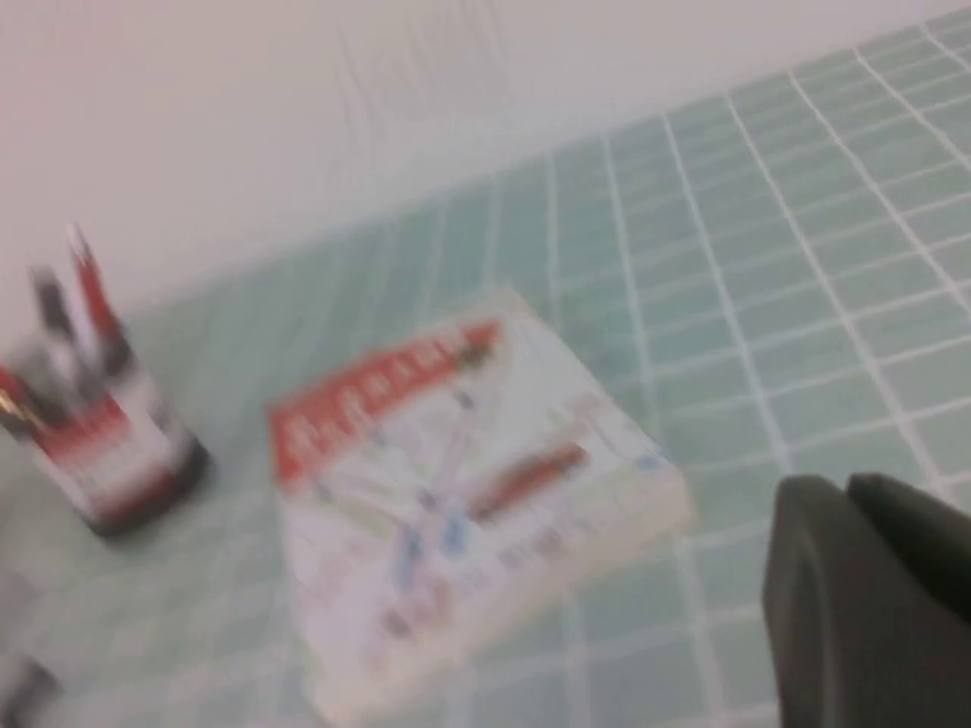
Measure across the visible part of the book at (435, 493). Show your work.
True size: about 17.2 cm
Edge pixels: (291, 585), (603, 388)
Size in pixels = sqrt((603 - 291)^2 + (585 - 388)^2) = 369 px
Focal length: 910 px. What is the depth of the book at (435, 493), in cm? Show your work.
Depth = focal length * true size / size in pixels = 910 * 17.2 / 369 = 42.4 cm
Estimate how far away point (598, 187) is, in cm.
67.3
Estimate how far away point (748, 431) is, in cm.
39.6
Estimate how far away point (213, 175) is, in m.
0.805
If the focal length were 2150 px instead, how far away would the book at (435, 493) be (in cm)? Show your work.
Depth = focal length * true size / size in pixels = 2150 * 17.2 / 369 = 100.2 cm
